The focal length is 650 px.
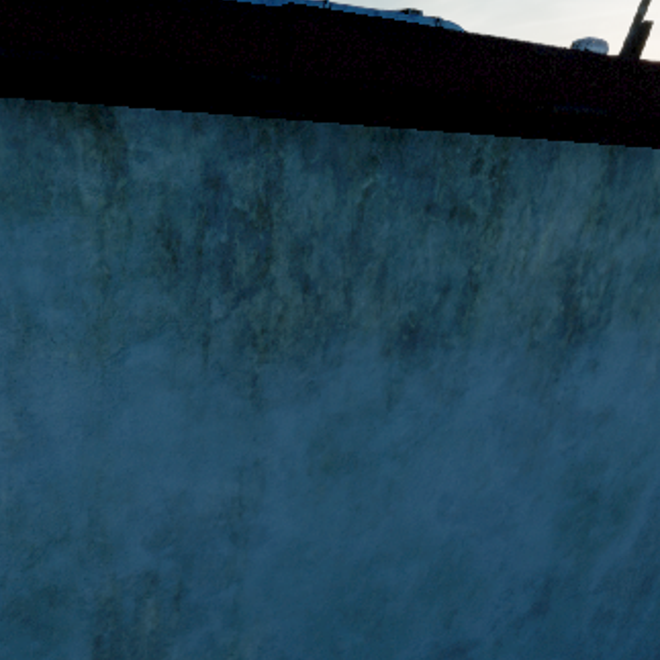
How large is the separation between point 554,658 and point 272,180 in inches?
109

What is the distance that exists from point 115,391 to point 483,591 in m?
1.91

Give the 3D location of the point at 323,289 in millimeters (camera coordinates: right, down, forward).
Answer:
(-30, -128, 2042)

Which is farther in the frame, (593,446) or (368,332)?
(593,446)

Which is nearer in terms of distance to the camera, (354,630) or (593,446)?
(354,630)

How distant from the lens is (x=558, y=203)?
7.77 ft

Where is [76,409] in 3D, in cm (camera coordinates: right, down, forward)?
(-73, 23, 179)

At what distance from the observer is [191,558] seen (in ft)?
7.05

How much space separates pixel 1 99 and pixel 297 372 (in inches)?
45.5

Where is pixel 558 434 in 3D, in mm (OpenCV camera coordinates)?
(893, 416, 2787)

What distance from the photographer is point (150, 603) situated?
2.13m

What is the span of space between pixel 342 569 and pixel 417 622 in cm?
53

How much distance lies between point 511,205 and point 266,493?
49.7 inches

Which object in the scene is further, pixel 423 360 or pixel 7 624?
pixel 423 360

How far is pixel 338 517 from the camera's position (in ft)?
7.84

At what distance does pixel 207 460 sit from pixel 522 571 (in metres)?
1.65

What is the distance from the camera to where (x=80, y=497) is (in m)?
1.88

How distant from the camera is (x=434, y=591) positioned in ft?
9.09

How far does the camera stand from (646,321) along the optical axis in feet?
9.17

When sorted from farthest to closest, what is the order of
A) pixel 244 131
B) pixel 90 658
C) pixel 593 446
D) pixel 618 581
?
pixel 618 581, pixel 593 446, pixel 90 658, pixel 244 131

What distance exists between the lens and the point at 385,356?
88.3 inches

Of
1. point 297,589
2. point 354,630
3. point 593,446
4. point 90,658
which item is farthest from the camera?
point 593,446

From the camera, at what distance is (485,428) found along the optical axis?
8.47 feet
